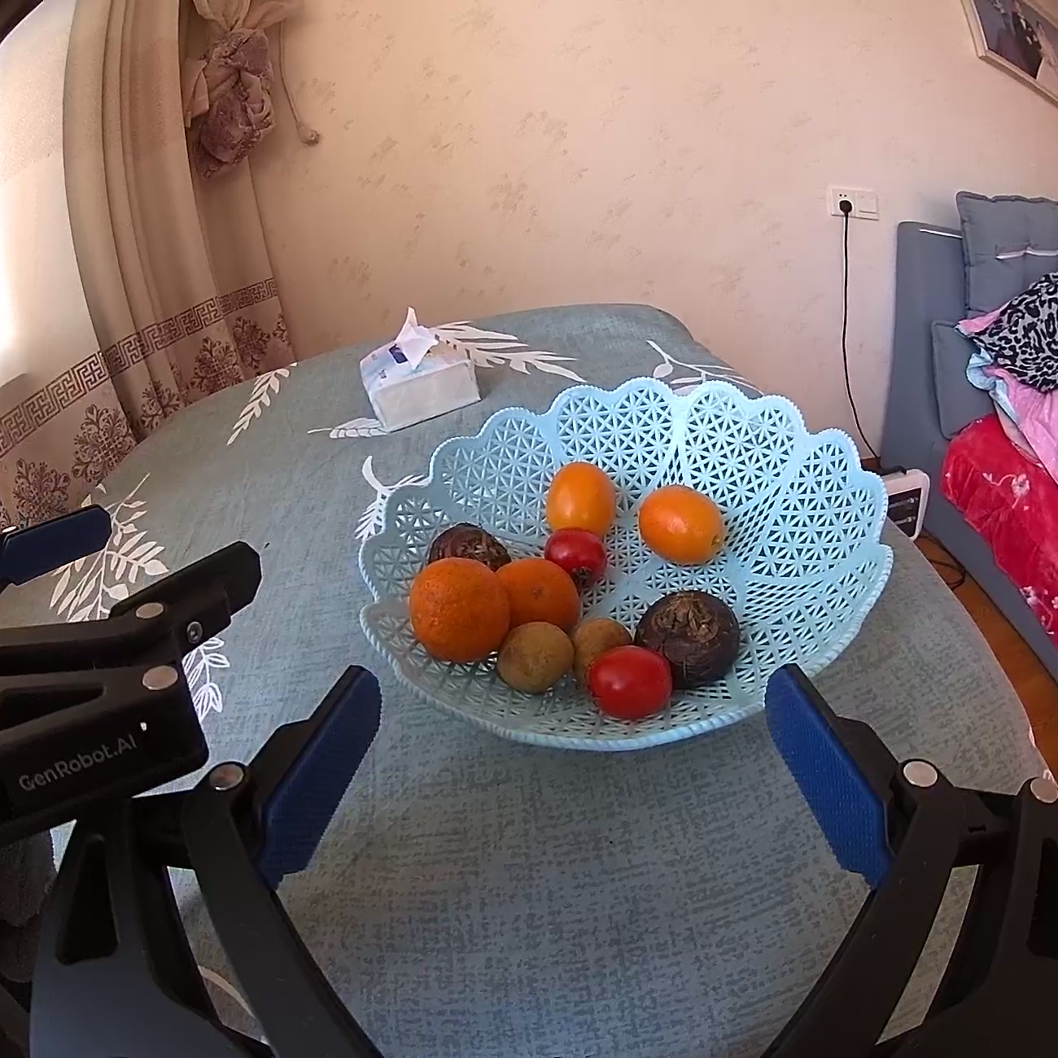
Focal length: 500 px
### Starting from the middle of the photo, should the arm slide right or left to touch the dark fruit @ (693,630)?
Right.

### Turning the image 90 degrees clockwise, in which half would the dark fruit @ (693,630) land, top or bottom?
Bottom.

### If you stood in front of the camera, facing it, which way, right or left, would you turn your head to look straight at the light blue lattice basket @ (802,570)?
Left.

